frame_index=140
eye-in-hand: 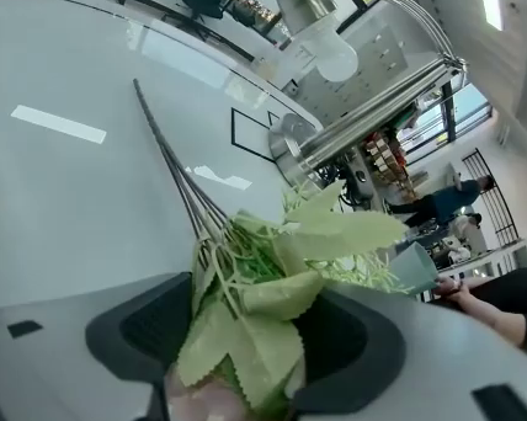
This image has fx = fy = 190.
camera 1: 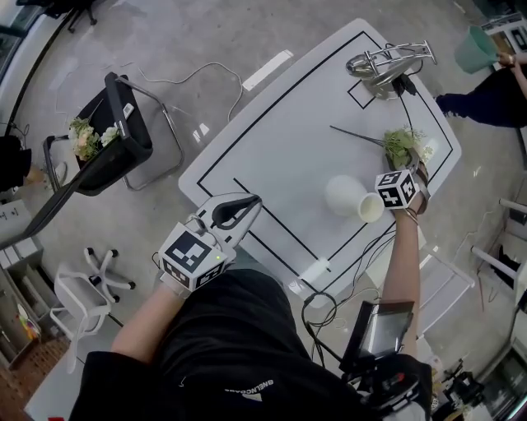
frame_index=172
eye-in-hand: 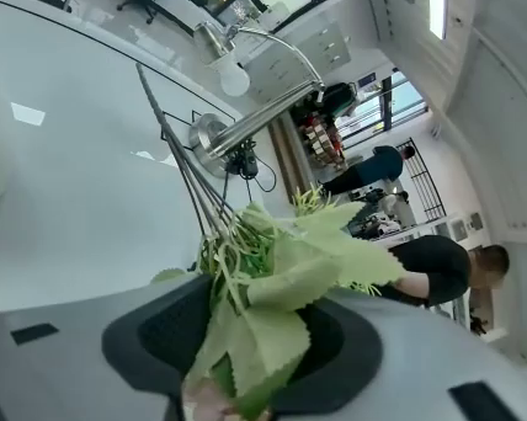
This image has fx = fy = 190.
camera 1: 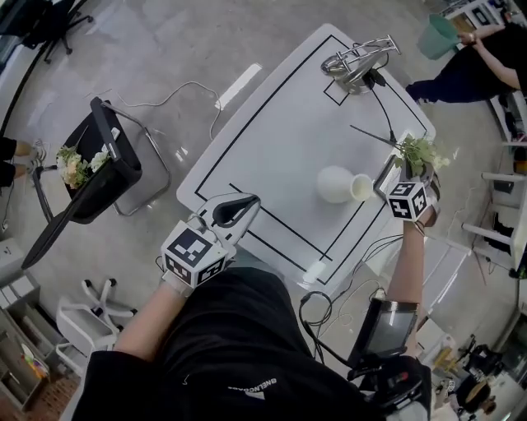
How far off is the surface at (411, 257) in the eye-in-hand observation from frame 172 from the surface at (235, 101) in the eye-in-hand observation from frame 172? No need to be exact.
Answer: 2.7 meters
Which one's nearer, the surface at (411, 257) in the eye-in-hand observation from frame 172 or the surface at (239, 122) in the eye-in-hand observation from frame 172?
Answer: the surface at (239, 122) in the eye-in-hand observation from frame 172
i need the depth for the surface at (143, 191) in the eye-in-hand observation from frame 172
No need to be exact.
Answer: 0.2 meters
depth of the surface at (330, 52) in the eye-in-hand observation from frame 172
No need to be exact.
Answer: 2.2 meters
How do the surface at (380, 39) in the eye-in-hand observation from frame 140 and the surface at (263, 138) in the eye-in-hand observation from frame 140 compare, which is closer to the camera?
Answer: the surface at (263, 138) in the eye-in-hand observation from frame 140
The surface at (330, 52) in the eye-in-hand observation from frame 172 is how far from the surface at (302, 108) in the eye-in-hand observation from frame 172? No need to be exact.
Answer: 1.4 meters
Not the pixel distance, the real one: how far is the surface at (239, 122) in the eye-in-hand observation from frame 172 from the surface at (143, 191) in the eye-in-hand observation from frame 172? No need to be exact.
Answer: 0.2 meters
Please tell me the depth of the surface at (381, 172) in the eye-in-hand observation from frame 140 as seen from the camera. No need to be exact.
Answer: 3.2 meters
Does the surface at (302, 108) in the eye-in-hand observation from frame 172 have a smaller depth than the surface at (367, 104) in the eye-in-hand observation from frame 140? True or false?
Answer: false
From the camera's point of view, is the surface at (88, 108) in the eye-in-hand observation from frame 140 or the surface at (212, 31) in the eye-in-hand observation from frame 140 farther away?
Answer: the surface at (212, 31) in the eye-in-hand observation from frame 140
